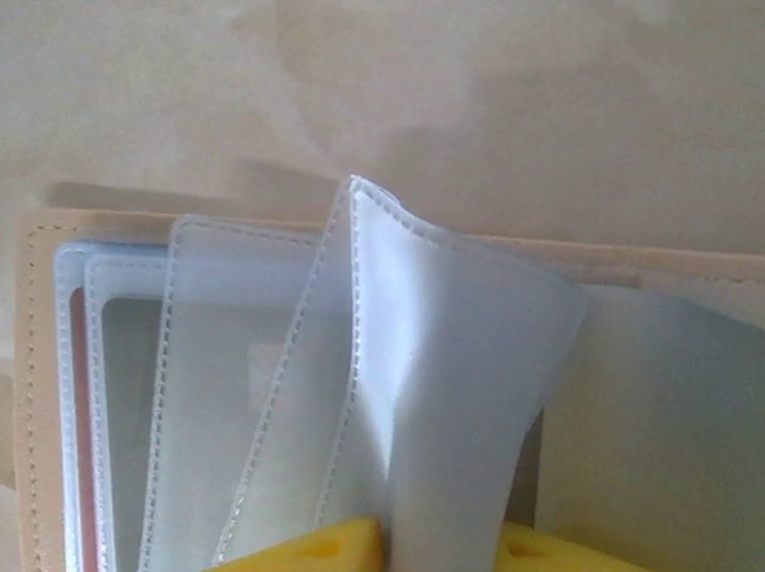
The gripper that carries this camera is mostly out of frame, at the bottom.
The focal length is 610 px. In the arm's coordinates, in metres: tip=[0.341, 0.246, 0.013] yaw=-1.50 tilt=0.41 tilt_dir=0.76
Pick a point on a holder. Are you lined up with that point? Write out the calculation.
Holder: at (34, 437)
Where the gripper would land: (426, 547)
Gap right in the picture ≈ -0.075 m
Gap up in the picture ≈ 0.011 m
Picture right, in the arm's axes = (cos(yaw), sin(yaw)) = (cos(-1.50), sin(-1.50)) = (0.071, -0.997)
Picture up, in the arm's axes = (-sin(yaw), cos(yaw)) = (0.997, 0.071)
Move = gap right * picture right + gap up * picture up = -0.075 * (0.071, -0.997) + 0.011 * (0.997, 0.071) = (0.006, 0.076) m
Goal = tip + move = (0.341, 0.246) + (0.006, 0.076) = (0.347, 0.322) m
Length of the move = sqrt(0.006^2 + 0.076^2) = 0.076 m
Lined up (within 0.02 m)? 0.076 >= 0.02, so no
